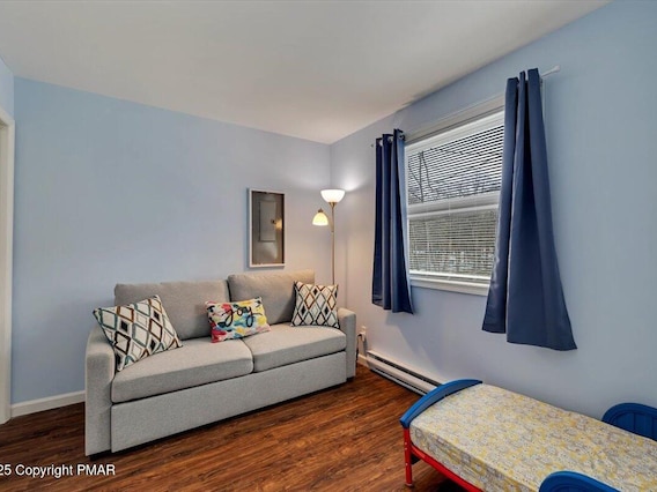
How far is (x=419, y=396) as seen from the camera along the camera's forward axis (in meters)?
2.62

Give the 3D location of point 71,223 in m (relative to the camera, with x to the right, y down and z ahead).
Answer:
(-2.03, -0.18, 2.62)

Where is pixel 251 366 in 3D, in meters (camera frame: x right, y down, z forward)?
(-0.56, 0.88, 2.38)

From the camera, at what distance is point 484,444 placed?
1.43 metres

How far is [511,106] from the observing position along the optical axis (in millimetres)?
1935

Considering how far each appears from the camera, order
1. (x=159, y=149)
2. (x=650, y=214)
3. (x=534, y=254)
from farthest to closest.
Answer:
(x=159, y=149) → (x=534, y=254) → (x=650, y=214)

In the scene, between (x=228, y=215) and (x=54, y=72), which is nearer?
(x=54, y=72)

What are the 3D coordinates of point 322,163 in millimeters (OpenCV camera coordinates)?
(-70, -993, 3879)

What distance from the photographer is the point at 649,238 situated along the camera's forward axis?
1512 mm

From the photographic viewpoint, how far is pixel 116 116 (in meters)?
2.78

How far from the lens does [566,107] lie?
181cm

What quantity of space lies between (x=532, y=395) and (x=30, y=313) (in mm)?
3550

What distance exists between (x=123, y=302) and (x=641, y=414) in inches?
128

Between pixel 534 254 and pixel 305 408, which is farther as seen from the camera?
pixel 305 408

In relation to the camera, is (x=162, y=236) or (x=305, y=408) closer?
(x=305, y=408)

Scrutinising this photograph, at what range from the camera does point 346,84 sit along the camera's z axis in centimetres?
249

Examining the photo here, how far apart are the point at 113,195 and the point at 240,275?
1238 millimetres

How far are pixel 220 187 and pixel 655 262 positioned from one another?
3.23 m

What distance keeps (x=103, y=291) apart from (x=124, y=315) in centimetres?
69

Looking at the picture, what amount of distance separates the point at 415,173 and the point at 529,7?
135cm

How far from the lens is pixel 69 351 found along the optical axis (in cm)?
260

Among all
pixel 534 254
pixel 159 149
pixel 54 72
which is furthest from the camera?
pixel 159 149

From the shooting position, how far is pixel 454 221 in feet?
8.22
